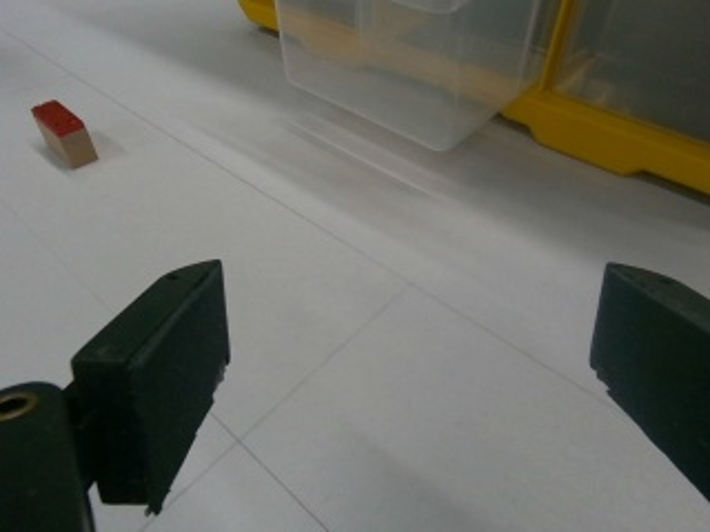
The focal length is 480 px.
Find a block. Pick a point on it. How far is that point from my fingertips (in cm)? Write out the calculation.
Where the fingertips would meet: at (403, 293), depth ≈ 11.2 cm
Block: at (63, 129), depth ≈ 24.9 cm
Ahead = object depth - fingertip depth = 24.9 - 11.2 = 13.7 cm
Right of the fingertips ≈ -16.6 cm
Down from the fingertips ≈ -7.7 cm
Total distance = √(ahead² + right² + down²) = √(13.7² + (-16.6)² + (-7.7)²) = 22.9 cm
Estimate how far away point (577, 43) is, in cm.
25.0
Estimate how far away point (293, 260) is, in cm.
21.8
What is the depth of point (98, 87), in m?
0.33
